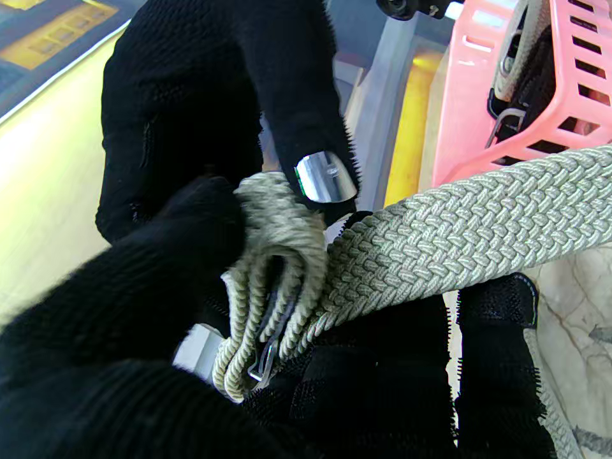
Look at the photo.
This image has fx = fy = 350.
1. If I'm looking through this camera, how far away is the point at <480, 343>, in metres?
Around 0.105 m.
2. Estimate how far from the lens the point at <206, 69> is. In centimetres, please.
Around 12.4 cm.
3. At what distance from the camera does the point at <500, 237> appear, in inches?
Around 4.0 in.
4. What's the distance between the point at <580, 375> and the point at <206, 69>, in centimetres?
Around 24.2 cm.
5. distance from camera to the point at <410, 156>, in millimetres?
Around 691 mm.
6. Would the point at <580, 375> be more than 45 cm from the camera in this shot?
No.
